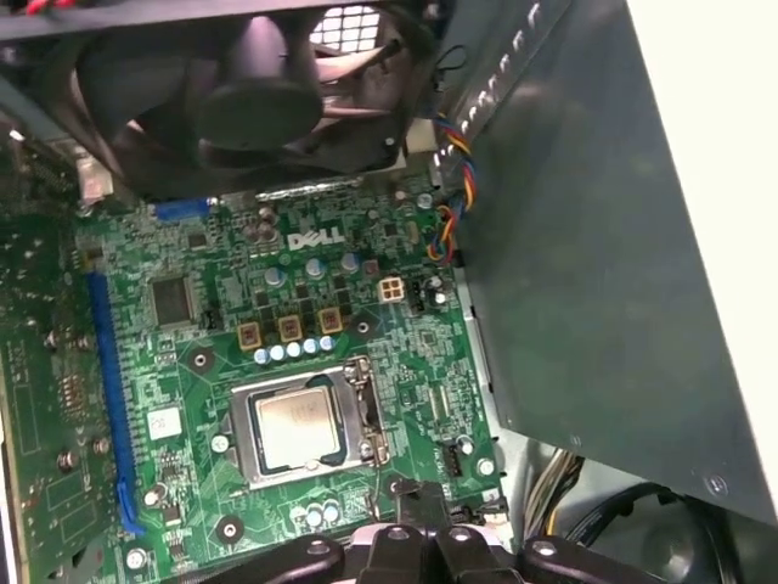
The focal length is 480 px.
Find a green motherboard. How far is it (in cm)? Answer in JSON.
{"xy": [282, 343], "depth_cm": 22.2}
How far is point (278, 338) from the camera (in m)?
0.22
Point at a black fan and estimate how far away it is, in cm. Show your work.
Position in the image: (198, 108)
Endpoints: (62, 122), (428, 84)
Size in pixels = √((428 − 62)² + (122 − 84)²) = 368 px
Actual size ≈ 9.2 cm
Depth = focal length × actual size ÷ size in pixels = 480 × 9.2 ÷ 368 = 12.0 cm
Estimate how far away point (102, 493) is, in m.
0.18
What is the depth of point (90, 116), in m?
0.13
